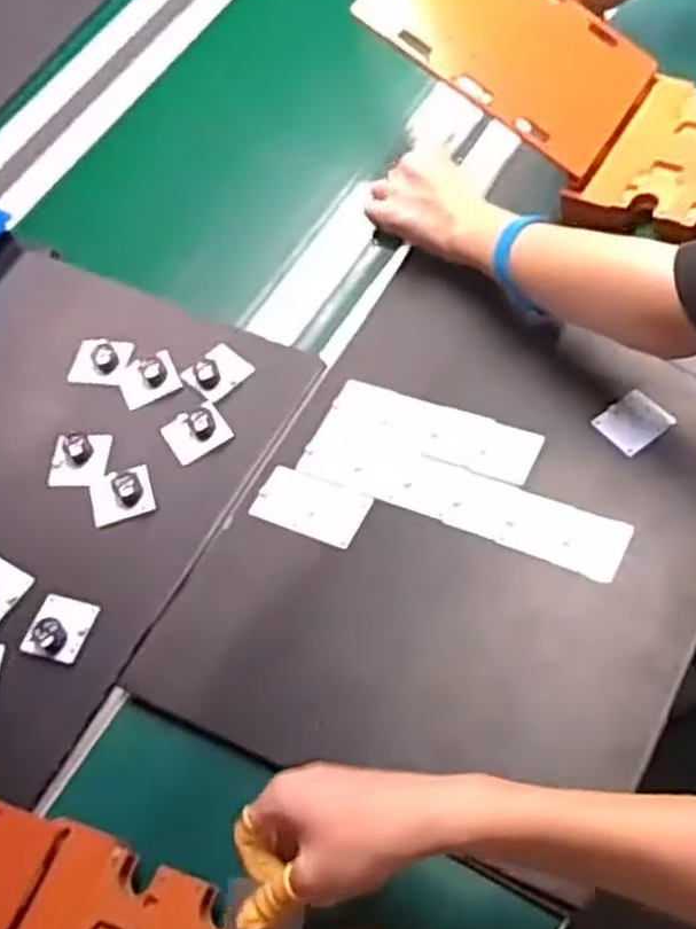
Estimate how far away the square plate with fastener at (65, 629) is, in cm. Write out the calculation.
Edge pixels: (75, 599), (44, 659)
Actual span ≈ 5.0 cm
Span in the image = √((75 - 44)² + (659 - 599)²) = 68 px
Focal length ≈ 900 px
Distance = focal length × actual span / span in the image = 900 × 5.0 / 68 = 66.2 cm
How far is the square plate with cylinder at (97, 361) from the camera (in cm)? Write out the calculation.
Edge pixels: (67, 380), (134, 344)
Actual span ≈ 6.7 cm
Span in the image = √((134 - 67)² + (380 - 344)²) = 76 px
Distance = focal length × actual span / span in the image = 900 × 6.7 / 76 = 79.3 cm
